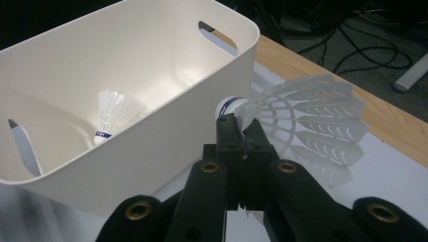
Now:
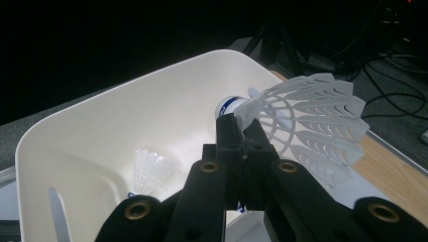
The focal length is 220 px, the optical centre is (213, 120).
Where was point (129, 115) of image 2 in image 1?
[84, 57]
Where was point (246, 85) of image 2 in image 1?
[194, 19]
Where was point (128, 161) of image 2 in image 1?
[95, 109]
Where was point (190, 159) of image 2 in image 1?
[155, 104]
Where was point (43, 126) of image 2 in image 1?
out of view
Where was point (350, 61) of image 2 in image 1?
[324, 19]
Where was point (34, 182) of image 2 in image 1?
out of view
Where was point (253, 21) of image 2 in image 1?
out of view
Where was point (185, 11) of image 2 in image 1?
out of view
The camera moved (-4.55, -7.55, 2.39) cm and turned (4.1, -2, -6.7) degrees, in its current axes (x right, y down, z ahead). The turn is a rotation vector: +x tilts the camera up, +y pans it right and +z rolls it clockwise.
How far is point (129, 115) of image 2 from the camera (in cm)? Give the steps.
Match in image 1: (84, 57)
Lens distortion: small
Without the rotation = (84, 57) rotated by (-4.1, 2, 6.7) degrees = (103, 61)
Shift in y = 61 - 115 = -54 px
Pixels from centre = 61 - 120 = -59 px
Depth = (focal length * move down - pixels from centre * move ahead) / shift = (220 * (-7.55) - (-59) * 2.39) / (-54) = (-1661 - (-141.01)) / (-54) = -1519.99 / (-54) = 28.1 cm
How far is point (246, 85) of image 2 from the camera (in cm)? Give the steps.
Match in image 1: (194, 19)
Lens distortion: small
Without the rotation = (194, 19) rotated by (-4.1, 2, 6.7) degrees = (213, 37)
Shift in y = 37 - 85 = -48 px
Pixels from centre = 37 - 120 = -83 px
Depth = (focal length * move down - pixels from centre * move ahead) / shift = (220 * (-7.55) - (-83) * 2.39) / (-48) = (-1661 - (-198.37)) / (-48) = -1462.63 / (-48) = 30.5 cm
